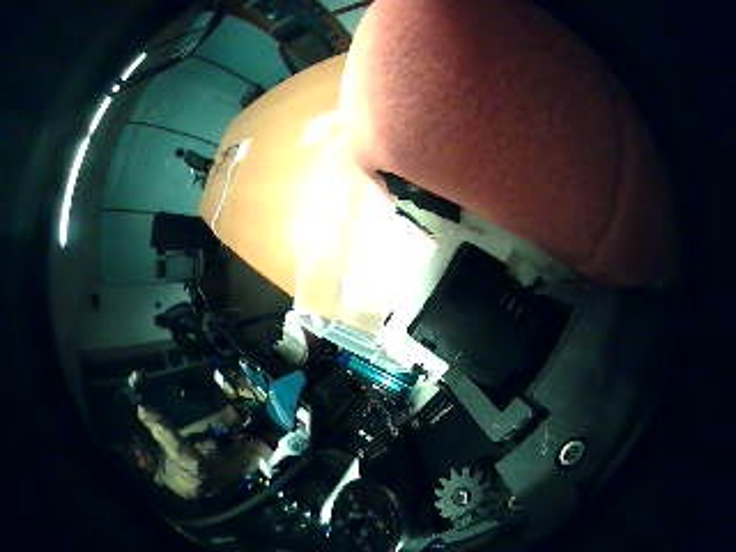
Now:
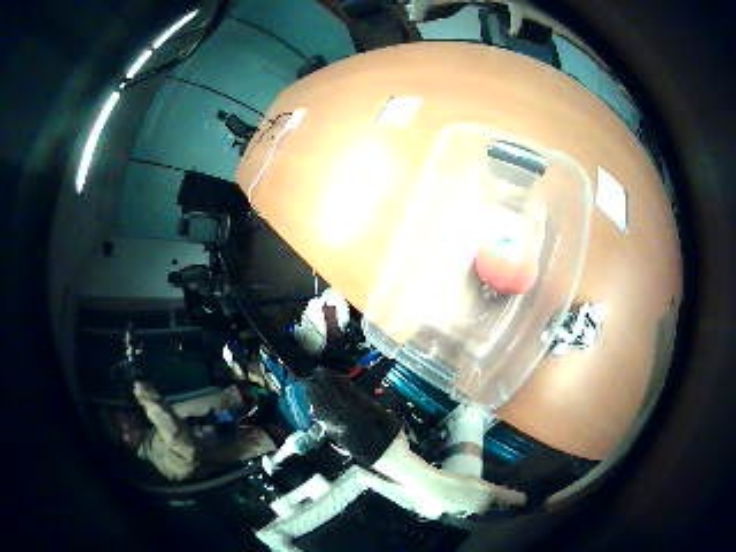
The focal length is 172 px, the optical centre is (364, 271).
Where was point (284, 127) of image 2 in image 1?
[234, 159]
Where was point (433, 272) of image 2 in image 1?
[359, 262]
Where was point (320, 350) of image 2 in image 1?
[304, 360]
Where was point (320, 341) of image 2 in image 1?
[301, 352]
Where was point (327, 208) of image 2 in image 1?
[275, 227]
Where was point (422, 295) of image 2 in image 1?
[355, 284]
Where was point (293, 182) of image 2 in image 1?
[247, 210]
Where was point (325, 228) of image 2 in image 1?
[276, 245]
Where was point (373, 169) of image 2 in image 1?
[304, 185]
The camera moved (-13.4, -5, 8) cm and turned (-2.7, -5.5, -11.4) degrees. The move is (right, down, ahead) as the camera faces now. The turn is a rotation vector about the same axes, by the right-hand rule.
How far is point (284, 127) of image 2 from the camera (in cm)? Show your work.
In image 1: (234, 159)
Lens distortion: too large to triangulate
Depth ≈ 94.2 cm
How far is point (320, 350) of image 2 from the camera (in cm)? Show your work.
In image 1: (304, 360)
Lens distortion: too large to triangulate
Depth ≈ 112.2 cm
